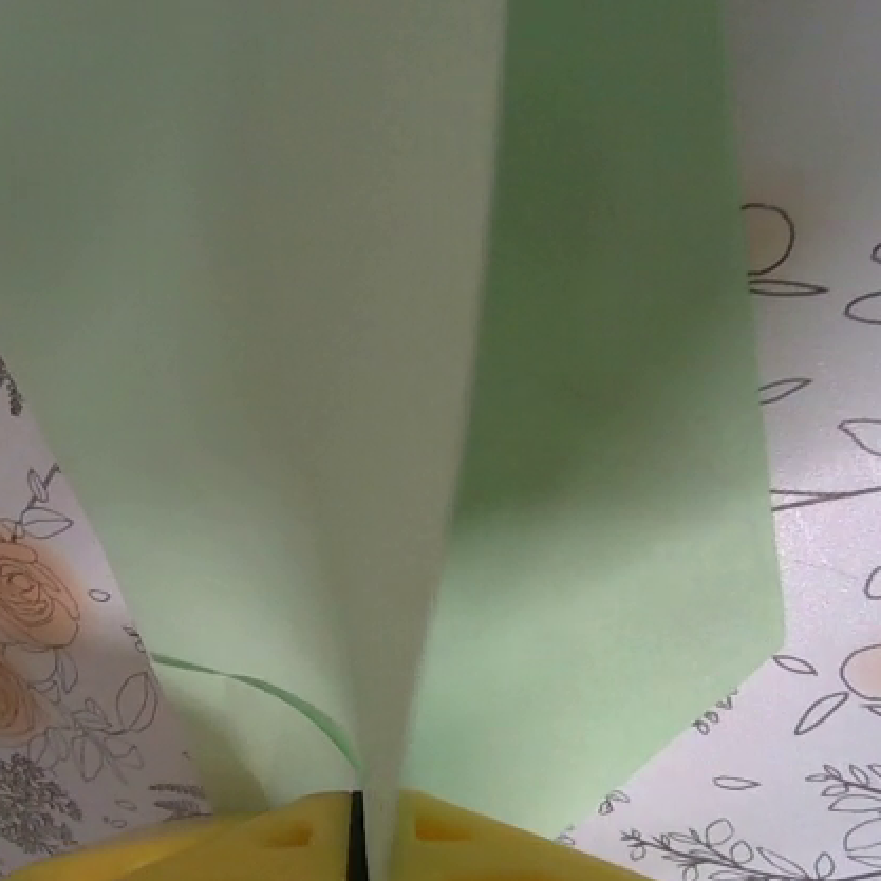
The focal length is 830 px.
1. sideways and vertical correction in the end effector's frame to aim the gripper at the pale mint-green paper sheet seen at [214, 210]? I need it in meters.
It's 0.017 meters to the left and 0.062 meters up in the gripper's frame.
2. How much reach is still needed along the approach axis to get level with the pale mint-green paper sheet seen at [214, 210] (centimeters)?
Approximately 3.3 centimeters.
